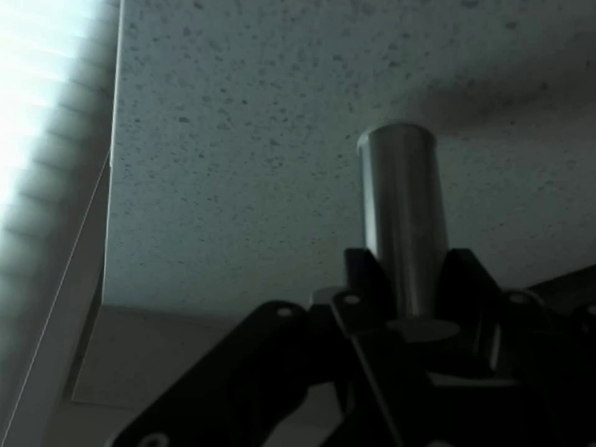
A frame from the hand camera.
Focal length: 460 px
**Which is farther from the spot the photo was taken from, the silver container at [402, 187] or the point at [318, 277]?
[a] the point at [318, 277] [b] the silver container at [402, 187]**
[a] the point at [318, 277]

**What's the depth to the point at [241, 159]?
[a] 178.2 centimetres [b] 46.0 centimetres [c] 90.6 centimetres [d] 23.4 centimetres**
[d] 23.4 centimetres

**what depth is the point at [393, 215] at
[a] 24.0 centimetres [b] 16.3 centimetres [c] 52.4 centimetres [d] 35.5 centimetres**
[b] 16.3 centimetres

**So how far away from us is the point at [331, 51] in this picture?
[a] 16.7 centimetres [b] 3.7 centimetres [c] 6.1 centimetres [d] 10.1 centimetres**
[a] 16.7 centimetres

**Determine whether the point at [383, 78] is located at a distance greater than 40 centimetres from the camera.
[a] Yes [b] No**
[b] No

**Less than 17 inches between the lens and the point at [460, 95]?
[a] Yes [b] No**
[a] Yes

